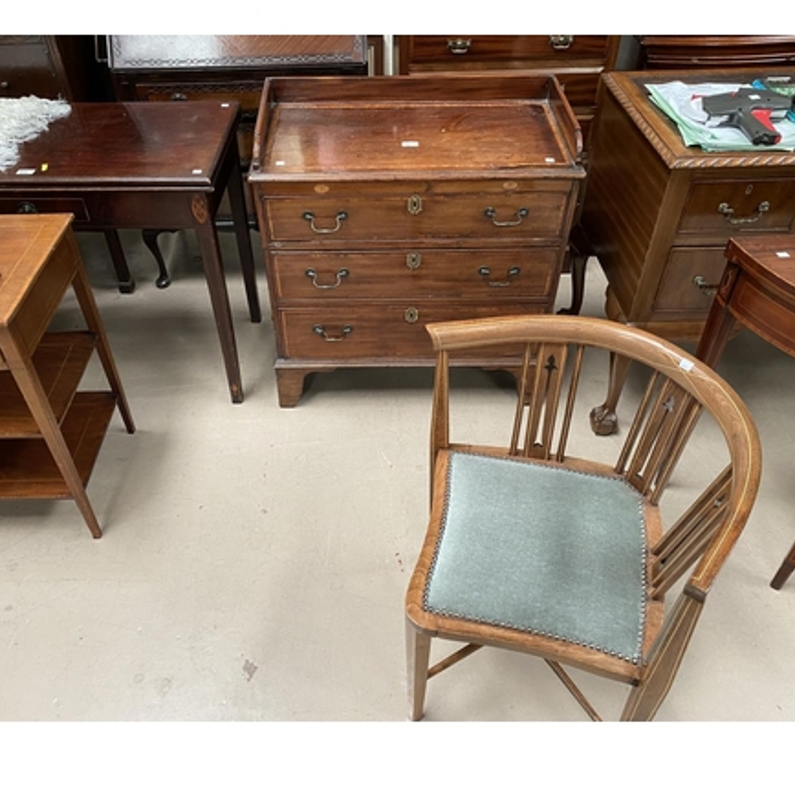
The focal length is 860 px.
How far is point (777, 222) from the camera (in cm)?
206.3
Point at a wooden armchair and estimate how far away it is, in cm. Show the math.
Location: (579, 510)
Opposite edges: (418, 718), (649, 334)
Span in pixels = √((649 - 418)² + (718 - 334)²) = 448 px
Real span ≈ 84.6 cm
Distance from the camera = focal length · real span / span in pixels = 860 · 84.6 / 448 = 162.4 cm
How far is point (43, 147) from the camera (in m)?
2.193
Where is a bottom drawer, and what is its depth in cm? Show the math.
Location: (376, 330)
Opposite edges: (279, 339), (546, 310)
Span in pixels = √((546 - 279)² + (339 - 310)²) = 269 px
Real span ≈ 74.2 cm
Distance from the camera = focal length · real span / span in pixels = 860 · 74.2 / 269 = 237.2 cm
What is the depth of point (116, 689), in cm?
190.3
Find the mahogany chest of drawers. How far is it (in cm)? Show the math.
Location: (407, 211)
Opposite edges: (268, 284), (572, 119)
Span in pixels = √((572 - 268)² + (284 - 119)²) = 346 px
Real span ≈ 89.1 cm
Distance from the camera = focal length · real span / span in pixels = 860 · 89.1 / 346 = 221.5 cm
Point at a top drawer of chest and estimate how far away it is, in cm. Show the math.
Location: (420, 215)
Opposite edges: (266, 218), (566, 207)
Span in pixels = √((566 - 266)² + (218 - 207)²) = 300 px
Real span ≈ 74.6 cm
Distance from the camera = focal length · real span / span in pixels = 860 · 74.6 / 300 = 213.9 cm
